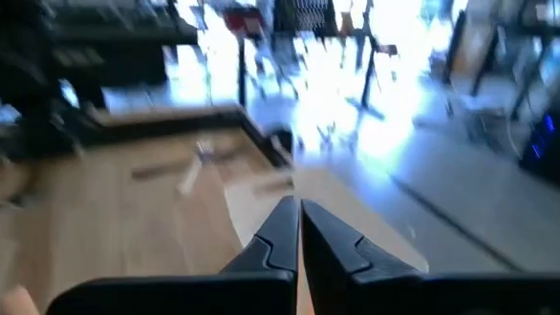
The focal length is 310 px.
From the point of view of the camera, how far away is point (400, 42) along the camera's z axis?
3586mm

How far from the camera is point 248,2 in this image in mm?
2586

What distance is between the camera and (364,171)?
226.4 centimetres

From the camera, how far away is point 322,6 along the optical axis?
2.293 metres

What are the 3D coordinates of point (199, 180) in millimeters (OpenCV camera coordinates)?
(-131, 38, 501)

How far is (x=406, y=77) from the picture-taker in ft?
12.313

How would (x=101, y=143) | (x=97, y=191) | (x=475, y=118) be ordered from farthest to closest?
(x=475, y=118) → (x=101, y=143) → (x=97, y=191)

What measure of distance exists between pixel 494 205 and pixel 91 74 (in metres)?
2.297

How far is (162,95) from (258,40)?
4.635 feet

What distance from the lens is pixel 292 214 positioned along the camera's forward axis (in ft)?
0.286

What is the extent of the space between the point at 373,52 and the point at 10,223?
10.772 feet

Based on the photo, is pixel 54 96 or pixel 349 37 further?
pixel 349 37

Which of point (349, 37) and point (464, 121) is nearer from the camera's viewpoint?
point (349, 37)

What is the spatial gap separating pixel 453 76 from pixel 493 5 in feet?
2.587

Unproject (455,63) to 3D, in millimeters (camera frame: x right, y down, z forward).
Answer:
(2021, -1085, 3564)

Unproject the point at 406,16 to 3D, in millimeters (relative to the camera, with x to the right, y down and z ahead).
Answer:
(1421, -1582, 3466)

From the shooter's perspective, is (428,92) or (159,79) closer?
(159,79)

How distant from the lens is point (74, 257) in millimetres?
352

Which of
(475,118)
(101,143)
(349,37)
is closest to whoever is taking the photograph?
(101,143)

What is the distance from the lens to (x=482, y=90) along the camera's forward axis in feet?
11.297

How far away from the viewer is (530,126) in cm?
297.1

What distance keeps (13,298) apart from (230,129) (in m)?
0.458

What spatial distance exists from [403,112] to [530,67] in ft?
3.798
